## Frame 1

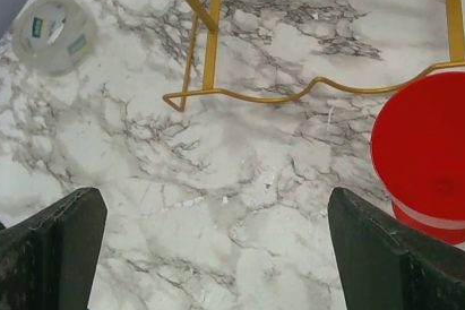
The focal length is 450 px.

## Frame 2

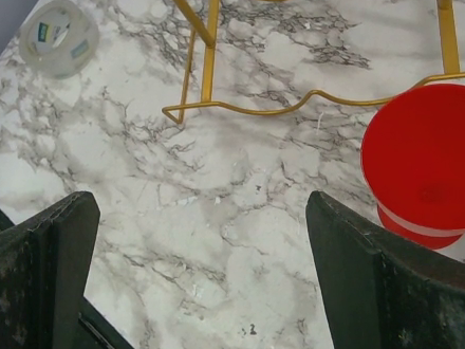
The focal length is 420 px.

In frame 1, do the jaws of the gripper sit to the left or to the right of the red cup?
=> Left
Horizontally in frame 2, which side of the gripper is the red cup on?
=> Right
